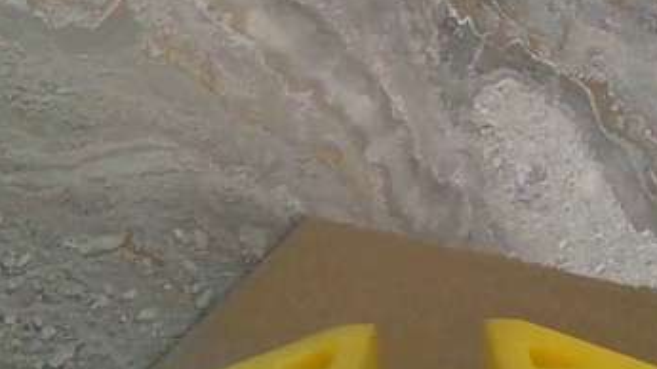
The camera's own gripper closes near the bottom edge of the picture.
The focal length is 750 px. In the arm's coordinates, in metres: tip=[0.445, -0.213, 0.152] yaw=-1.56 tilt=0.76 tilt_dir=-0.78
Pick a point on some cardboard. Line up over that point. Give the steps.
Cardboard: at (320, 278)
Where the gripper would land: (156, 233)
Offset right in the image ≈ 0.030 m
Offset up in the image ≈ -0.008 m
Image right, in the arm's axes = (cos(yaw), sin(yaw)) = (cos(-1.56), sin(-1.56)) = (0.011, -1.000)
Image up, in the arm's axes = (-sin(yaw), cos(yaw)) = (1.000, 0.011)
Move = offset right × image right + offset up × image up = 0.030 × (0.011, -1.000) + (-0.008) × (1.000, 0.011) = (-0.008, -0.030) m
Target = tip + move = (0.445, -0.213) + (-0.008, -0.030) = (0.437, -0.243) m
Distance to move = √((-0.008)² + (-0.030)²) = 0.031 m
Lined up before moving (within 0.02 m)? 0.031 ≥ 0.02, so no
